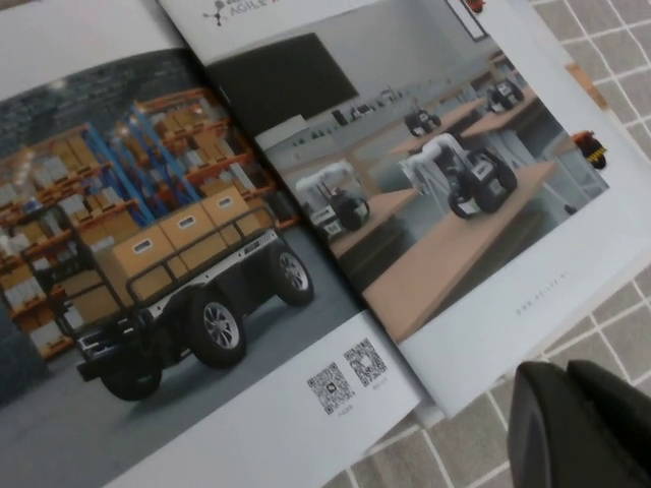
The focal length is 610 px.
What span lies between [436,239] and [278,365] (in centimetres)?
12.5

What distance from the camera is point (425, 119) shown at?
397 mm

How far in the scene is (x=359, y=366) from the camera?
320 mm

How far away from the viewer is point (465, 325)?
0.350 meters

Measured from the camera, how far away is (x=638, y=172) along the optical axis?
17.47 inches

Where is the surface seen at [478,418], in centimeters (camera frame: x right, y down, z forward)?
(8.8, 9.4, 34.8)

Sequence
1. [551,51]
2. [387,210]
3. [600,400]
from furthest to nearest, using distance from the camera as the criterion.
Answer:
[551,51] → [387,210] → [600,400]

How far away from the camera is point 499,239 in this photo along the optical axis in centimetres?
38.0

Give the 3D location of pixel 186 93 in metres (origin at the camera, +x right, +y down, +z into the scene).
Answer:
(-0.076, -0.090, 0.347)

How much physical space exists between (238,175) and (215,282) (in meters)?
0.065

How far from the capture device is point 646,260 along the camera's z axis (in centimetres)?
42.3

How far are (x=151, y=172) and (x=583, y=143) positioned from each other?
11.78 inches

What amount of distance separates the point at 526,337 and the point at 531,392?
276 mm

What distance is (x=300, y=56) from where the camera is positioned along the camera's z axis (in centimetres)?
38.1

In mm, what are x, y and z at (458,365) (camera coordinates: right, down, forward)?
(75, 63, 340)

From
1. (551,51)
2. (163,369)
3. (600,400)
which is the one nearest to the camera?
(600,400)

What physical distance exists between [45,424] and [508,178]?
0.992 feet

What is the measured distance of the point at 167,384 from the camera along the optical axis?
0.289m

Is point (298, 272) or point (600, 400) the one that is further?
point (298, 272)

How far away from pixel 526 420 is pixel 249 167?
26.1 cm

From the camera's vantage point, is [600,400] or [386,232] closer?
[600,400]

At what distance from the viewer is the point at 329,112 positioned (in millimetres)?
372

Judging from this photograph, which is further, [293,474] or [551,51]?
[551,51]
